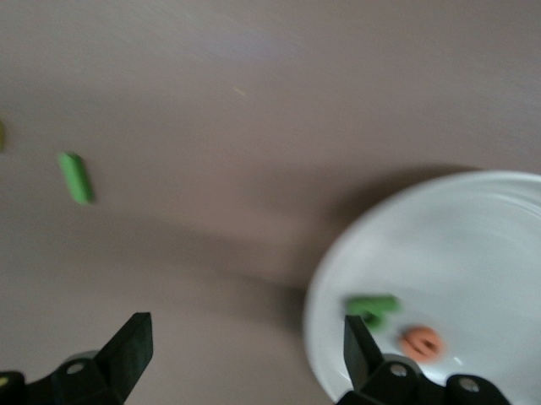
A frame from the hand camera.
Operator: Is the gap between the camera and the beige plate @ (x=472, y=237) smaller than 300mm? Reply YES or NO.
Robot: YES
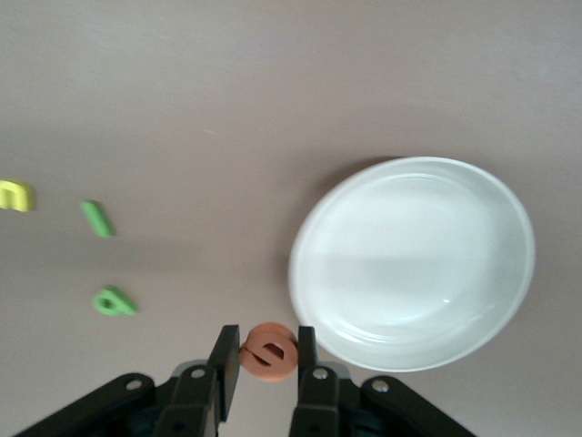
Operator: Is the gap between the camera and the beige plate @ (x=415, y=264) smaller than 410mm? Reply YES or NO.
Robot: YES
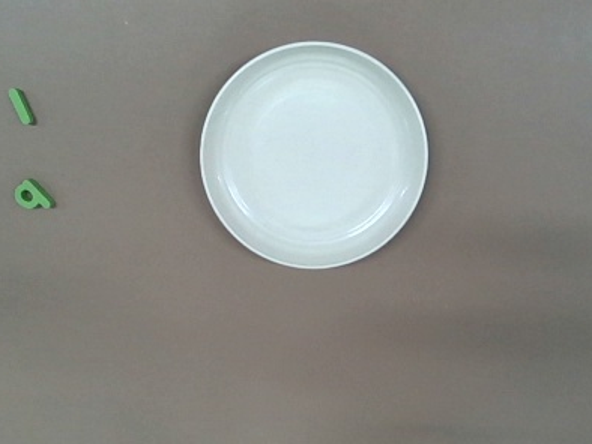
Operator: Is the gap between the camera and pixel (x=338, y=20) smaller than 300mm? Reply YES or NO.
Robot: NO
